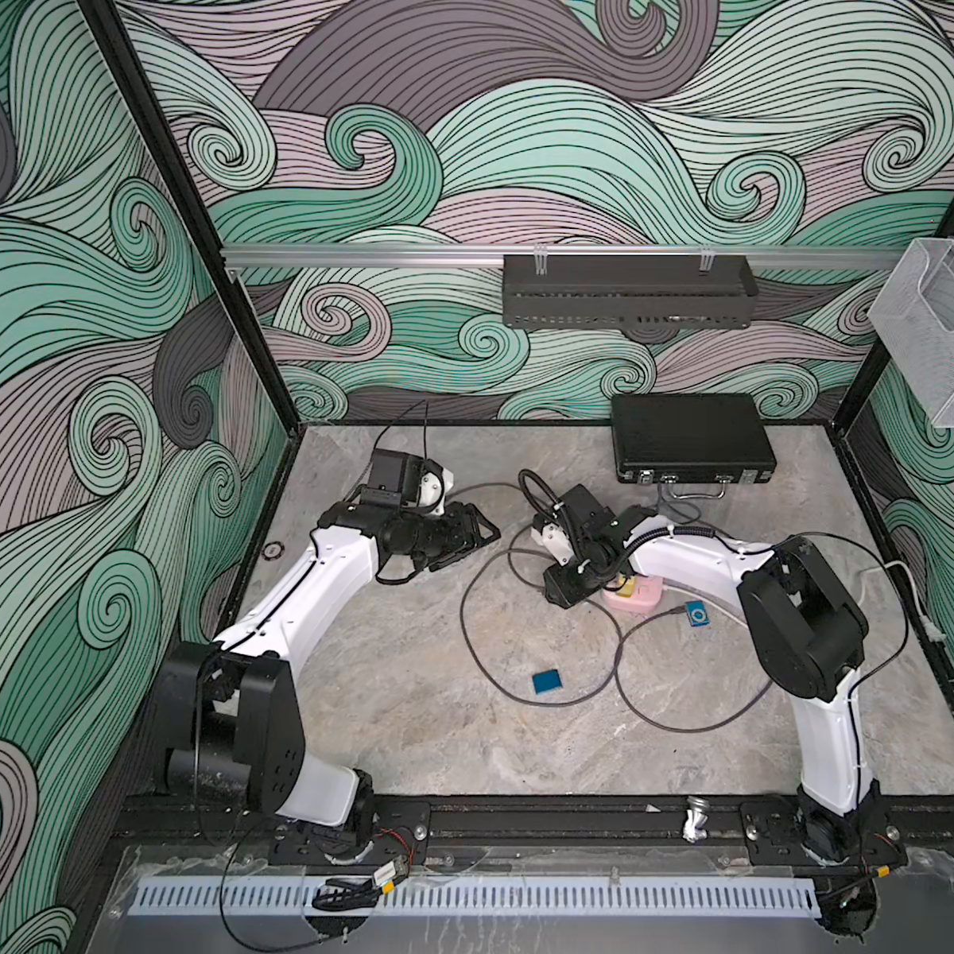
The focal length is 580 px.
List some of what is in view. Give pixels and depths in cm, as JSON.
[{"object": "black base rail", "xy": [753, 831], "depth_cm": 74.0}]
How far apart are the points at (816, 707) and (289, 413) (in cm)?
110.5
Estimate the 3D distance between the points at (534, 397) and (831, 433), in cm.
64.9
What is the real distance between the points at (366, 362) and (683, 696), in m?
0.84
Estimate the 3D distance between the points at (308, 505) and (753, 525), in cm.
83.8
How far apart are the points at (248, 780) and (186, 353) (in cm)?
72.9
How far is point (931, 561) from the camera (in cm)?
100.7
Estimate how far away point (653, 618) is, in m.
0.95
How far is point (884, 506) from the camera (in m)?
1.14
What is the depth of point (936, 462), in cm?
99.6
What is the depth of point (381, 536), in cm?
61.4
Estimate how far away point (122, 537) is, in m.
0.78
